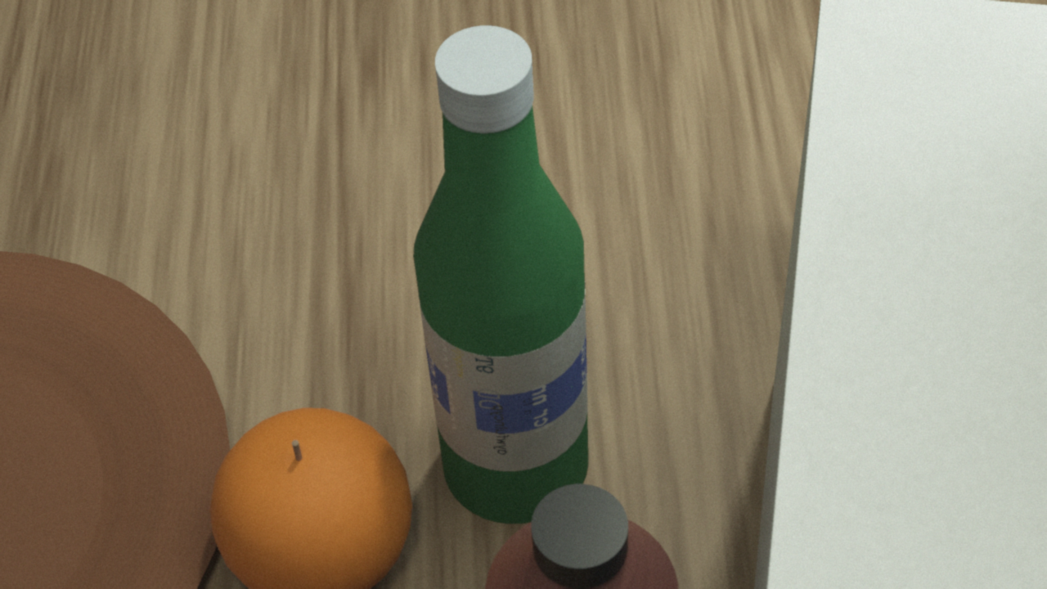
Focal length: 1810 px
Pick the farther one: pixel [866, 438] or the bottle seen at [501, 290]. the bottle seen at [501, 290]
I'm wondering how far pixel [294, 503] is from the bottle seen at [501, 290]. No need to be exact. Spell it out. twelve centimetres
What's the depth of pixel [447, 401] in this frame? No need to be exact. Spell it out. sixty-seven centimetres
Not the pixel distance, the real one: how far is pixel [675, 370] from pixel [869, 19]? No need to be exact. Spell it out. twenty-three centimetres
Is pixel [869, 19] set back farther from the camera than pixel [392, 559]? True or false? false
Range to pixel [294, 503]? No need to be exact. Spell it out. sixty-six centimetres
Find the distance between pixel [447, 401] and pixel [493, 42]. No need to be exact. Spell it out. sixteen centimetres
